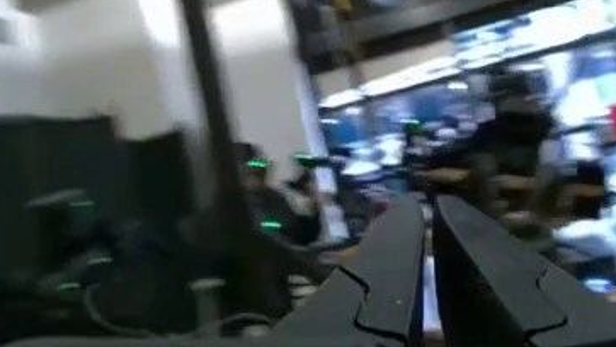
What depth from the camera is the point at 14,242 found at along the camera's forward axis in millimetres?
2923

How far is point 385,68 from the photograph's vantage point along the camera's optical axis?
15.373 ft

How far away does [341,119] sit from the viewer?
14.033 ft

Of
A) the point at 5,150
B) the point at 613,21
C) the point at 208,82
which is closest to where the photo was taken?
the point at 208,82

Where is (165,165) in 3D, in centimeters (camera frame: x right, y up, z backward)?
(-88.6, 5.6, -368.1)

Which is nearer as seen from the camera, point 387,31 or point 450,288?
point 450,288

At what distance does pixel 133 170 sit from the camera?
12.251 ft

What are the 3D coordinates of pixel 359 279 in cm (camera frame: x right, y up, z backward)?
(0.7, -1.4, -7.3)

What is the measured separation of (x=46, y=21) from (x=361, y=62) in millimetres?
2380

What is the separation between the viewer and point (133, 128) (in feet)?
12.74

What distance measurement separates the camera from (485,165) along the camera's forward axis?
0.55 meters

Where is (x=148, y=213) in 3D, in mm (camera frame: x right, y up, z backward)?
(-982, -243, -3678)

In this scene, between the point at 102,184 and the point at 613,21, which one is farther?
the point at 613,21

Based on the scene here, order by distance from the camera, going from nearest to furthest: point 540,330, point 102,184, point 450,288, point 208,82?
point 540,330, point 450,288, point 208,82, point 102,184

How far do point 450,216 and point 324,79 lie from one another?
4.33 meters

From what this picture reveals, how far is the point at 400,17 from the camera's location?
15.218 ft

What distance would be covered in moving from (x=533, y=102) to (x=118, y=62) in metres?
3.75

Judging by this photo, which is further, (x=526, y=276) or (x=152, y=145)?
(x=152, y=145)

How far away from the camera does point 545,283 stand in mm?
68

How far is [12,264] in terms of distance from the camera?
2892 millimetres

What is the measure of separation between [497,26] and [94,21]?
121.57 inches

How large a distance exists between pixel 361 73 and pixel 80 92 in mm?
2132

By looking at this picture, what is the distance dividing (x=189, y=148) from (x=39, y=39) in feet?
4.67
